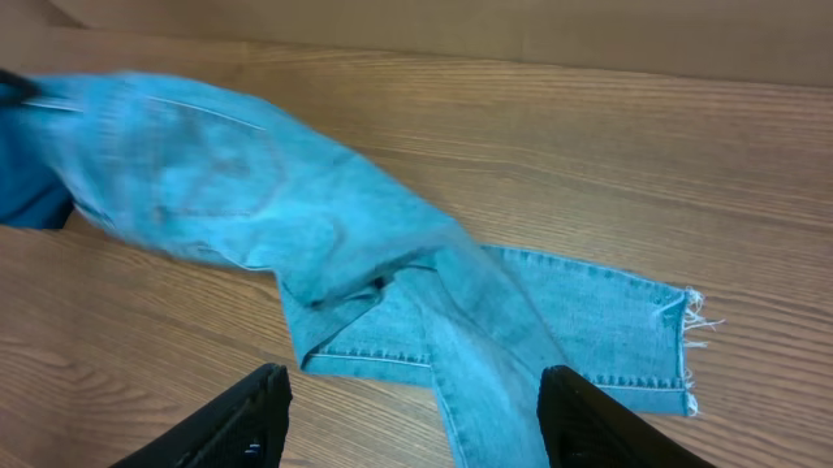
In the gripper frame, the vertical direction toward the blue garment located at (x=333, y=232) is down.
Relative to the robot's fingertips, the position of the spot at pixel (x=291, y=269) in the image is higher.
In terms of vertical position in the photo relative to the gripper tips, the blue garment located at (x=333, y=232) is further up.
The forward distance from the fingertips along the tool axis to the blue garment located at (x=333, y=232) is 347 millimeters.
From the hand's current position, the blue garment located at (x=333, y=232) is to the left.
